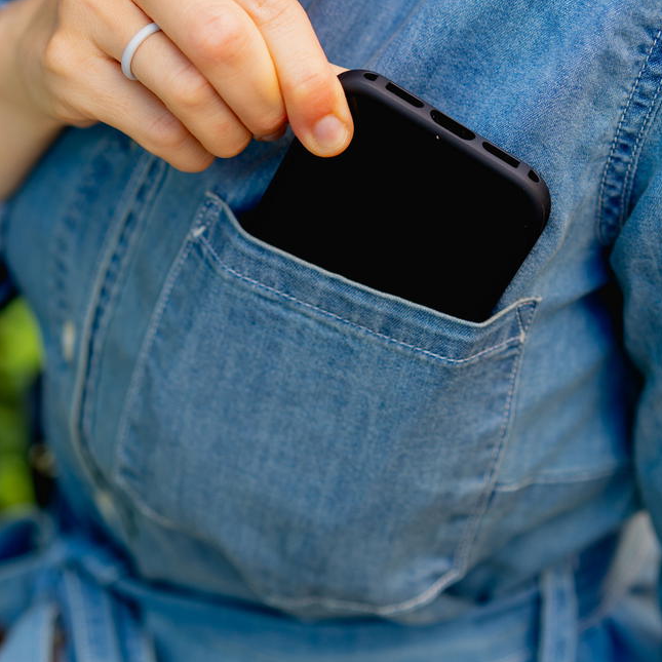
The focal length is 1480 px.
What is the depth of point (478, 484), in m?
0.488
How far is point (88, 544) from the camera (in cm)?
63.2
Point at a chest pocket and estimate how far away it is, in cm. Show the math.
Pixel: (316, 423)
Opposite edges: (150, 323), (478, 522)
Size in pixels = sqrt((478 - 150)^2 + (522 - 323)^2) = 384 px
Real size ≈ 12.5 cm
Depth = focal length * real size / size in pixels = 1480 * 12.5 / 384 = 48.2 cm
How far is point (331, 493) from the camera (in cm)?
48.7
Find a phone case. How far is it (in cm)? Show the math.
Pixel: (405, 204)
Opposite edges: (275, 171), (539, 233)
Size in pixels = sqrt((539 - 275)^2 + (233 - 171)^2) = 271 px
Real size ≈ 8.0 cm
Depth = focal length * real size / size in pixels = 1480 * 8.0 / 271 = 43.7 cm
